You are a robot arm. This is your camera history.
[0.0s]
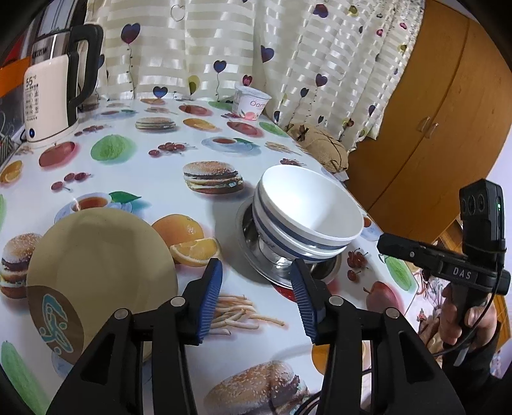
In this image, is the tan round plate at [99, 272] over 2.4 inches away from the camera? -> yes
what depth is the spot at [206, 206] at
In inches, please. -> 9.8
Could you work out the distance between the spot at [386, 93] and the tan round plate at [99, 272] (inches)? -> 47.1
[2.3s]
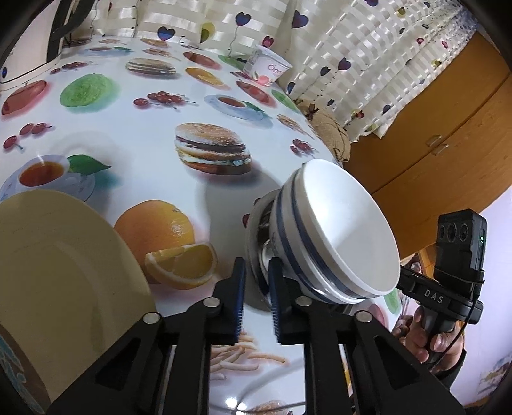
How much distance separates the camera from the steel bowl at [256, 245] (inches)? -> 5.2
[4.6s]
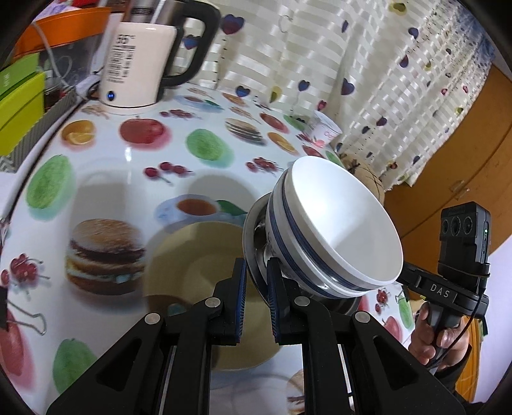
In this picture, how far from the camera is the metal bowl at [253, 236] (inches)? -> 5.3
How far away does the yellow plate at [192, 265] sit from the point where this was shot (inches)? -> 6.7
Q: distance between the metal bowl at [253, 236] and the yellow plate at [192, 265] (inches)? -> 2.9
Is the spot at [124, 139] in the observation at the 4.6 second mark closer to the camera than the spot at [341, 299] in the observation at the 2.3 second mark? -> no
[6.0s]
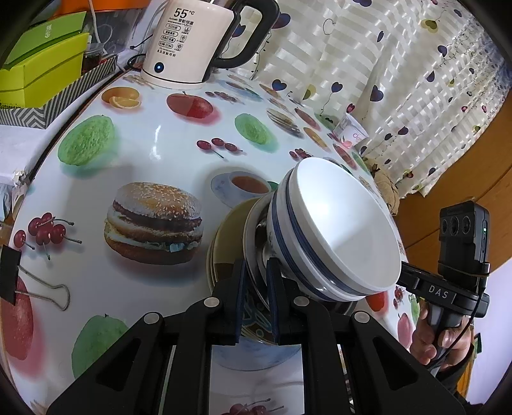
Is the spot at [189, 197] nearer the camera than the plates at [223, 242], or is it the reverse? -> plates at [223, 242]
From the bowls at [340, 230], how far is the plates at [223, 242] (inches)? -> 3.9
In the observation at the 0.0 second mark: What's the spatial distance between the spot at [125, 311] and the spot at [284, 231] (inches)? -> 5.0
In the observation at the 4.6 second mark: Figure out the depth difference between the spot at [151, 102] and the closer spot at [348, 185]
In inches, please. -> 5.3
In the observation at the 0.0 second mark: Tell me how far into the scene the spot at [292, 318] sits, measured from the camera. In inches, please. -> 7.2
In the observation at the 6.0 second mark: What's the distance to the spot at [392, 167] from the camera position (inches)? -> 36.3
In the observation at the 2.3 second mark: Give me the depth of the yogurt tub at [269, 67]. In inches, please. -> 14.8
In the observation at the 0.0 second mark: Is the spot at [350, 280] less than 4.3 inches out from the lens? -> no
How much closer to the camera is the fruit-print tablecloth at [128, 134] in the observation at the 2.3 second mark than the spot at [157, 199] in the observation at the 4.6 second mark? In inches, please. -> 2.7
